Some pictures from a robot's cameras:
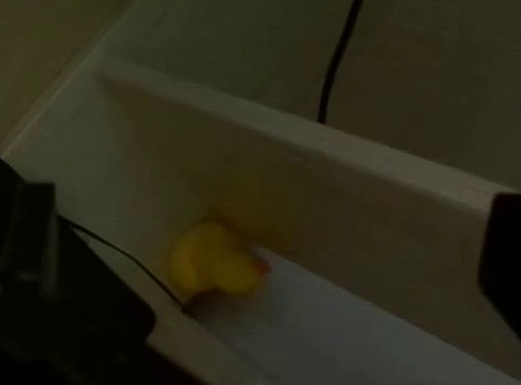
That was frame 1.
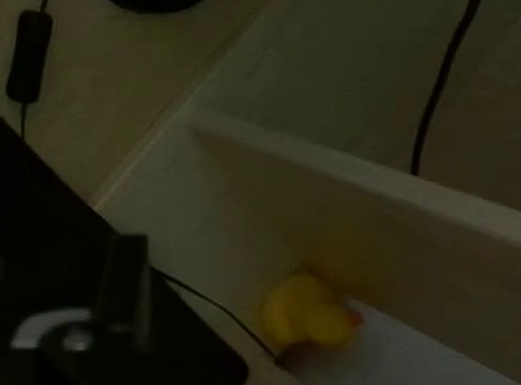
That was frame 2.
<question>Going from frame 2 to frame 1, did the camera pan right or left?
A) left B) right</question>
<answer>B</answer>
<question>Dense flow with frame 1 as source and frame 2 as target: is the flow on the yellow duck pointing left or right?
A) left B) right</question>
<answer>B</answer>
